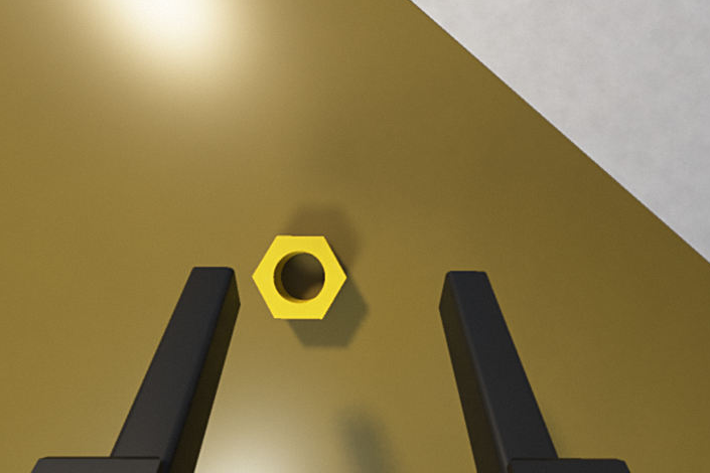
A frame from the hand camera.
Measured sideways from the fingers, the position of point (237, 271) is 6 centimeters to the left.
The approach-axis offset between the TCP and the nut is 4 centimeters.
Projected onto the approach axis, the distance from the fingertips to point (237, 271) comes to 6 centimeters.
